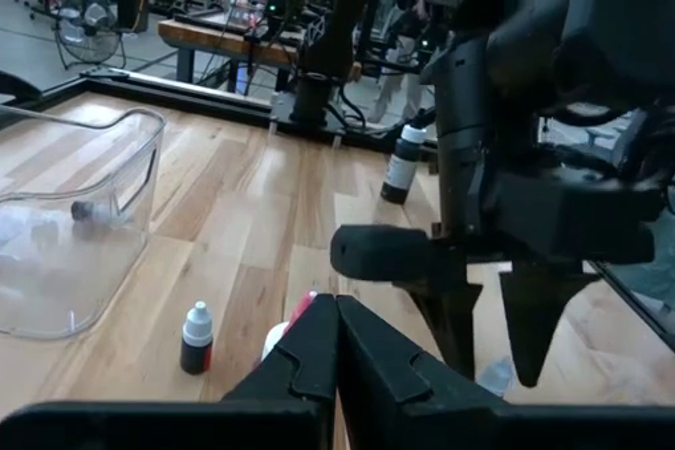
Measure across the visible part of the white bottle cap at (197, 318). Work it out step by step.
Physical size: about 2.7 cm
Edges: (197, 301), (197, 345)
Size in the image = 345 - 301 = 44 px
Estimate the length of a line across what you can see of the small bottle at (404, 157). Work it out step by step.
Physical size: about 9.7 cm
Edges: (392, 202), (413, 127)
Size in the image = sqrt((413 - 392)^2 + (202 - 127)^2) = 78 px
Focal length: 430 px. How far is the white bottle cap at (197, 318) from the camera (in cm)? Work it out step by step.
Depth = focal length * physical size / size in the image = 430 * 2.7 / 44 = 26.4 cm
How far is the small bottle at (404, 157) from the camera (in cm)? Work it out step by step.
Depth = focal length * physical size / size in the image = 430 * 9.7 / 78 = 53.5 cm
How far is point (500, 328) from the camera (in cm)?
37.3
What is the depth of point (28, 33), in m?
3.566
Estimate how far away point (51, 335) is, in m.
0.270
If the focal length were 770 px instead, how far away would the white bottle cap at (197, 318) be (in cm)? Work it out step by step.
Depth = focal length * physical size / size in the image = 770 * 2.7 / 44 = 47.2 cm
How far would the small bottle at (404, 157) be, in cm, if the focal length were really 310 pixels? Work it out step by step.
Depth = focal length * physical size / size in the image = 310 * 9.7 / 78 = 38.6 cm
